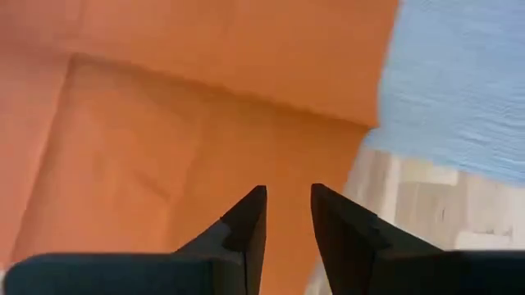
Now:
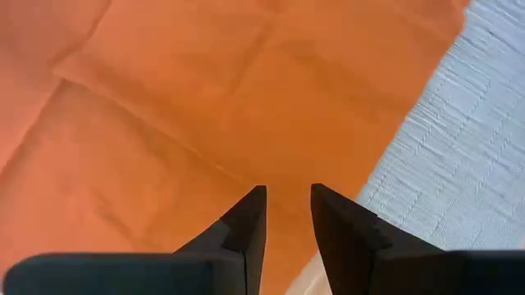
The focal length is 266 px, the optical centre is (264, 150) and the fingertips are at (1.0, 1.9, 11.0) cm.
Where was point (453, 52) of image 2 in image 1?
out of view
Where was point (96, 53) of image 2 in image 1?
[92, 31]
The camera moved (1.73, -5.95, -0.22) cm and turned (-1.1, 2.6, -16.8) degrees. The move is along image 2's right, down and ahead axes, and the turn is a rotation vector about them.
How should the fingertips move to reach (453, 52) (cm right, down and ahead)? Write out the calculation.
In image 1: out of view, so can't triangulate
Depth by eye: about 20.1 cm
Right of the camera: about 14.4 cm
Down from the camera: about -7.5 cm
Offset = (right, down, depth) - fingertips = (14.4, -7.5, 20.1) - (1.0, 1.9, 11.0) = (13.4, -9.4, 9.1) cm
Between the fingers? no
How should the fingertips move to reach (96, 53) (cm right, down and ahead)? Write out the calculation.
In image 1: (92, 31)
Lens distortion: small
Without the rotation = (92, 31) rotated by (1.1, -2.6, 16.8) degrees = (117, -27)
Parallax in y = -27 - 53 = -80 px
Pixels from centre = -27 - 150 = -177 px
Depth = (focal length * move down - pixels from centre * move ahead) / parallax = (266 * (-5.95) - (-177) * (-0.22)) / (-80) = (-1582.7 - 38.94) / (-80) = -1621.64 / (-80) = 20.3 cm
Right of the camera = (x - centre x) * depth / focal length = (96 - 264) * 20.3 / 266 = -12.8 cm
Down from the camera = (y - centre y) * depth / focal length = (53 - 150) * 20.3 / 266 = -7.4 cm
Offset = (right, down, depth) - fingertips = (-12.8, -7.4, 20.3) - (1.0, 1.9, 11.0) = (-13.8, -9.3, 9.3) cm
Between the fingers? no
